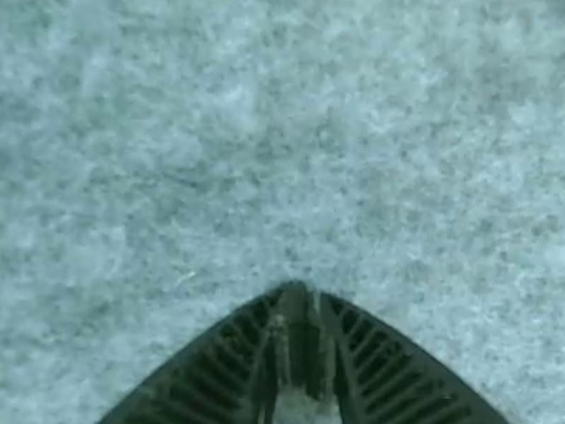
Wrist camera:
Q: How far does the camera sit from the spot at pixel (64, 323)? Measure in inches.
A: 4.8 in
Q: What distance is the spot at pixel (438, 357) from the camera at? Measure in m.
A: 0.118 m
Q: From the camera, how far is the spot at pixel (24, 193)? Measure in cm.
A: 11.7 cm
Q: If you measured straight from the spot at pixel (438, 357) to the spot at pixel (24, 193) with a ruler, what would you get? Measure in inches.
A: 3.1 in
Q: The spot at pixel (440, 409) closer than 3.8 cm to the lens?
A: No
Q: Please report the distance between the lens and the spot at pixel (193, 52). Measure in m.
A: 0.110 m
